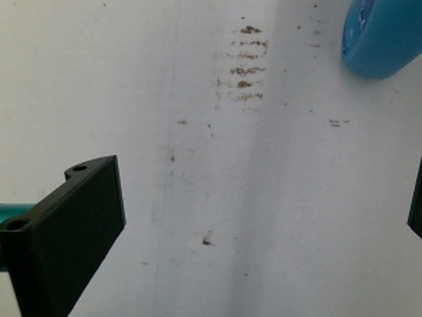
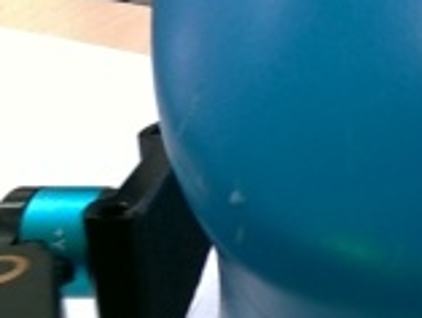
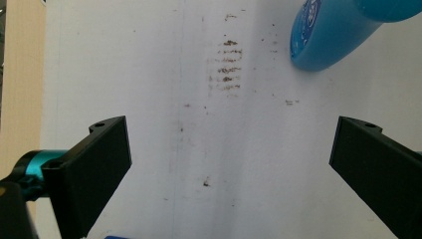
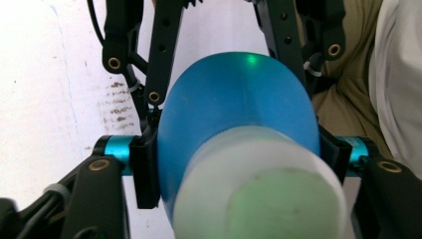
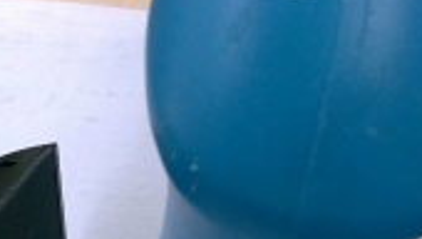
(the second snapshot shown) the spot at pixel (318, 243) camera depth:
5.3 centimetres
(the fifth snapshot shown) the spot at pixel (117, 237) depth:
23.7 centimetres
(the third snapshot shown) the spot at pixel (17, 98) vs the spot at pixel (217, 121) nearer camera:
the spot at pixel (217, 121)
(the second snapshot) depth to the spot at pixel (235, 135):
5.5 centimetres
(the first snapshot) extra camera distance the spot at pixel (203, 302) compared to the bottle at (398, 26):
10.7 centimetres
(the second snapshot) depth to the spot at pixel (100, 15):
51.1 centimetres
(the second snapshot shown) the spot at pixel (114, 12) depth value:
51.4 centimetres
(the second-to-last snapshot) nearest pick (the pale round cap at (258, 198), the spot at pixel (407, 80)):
the pale round cap at (258, 198)
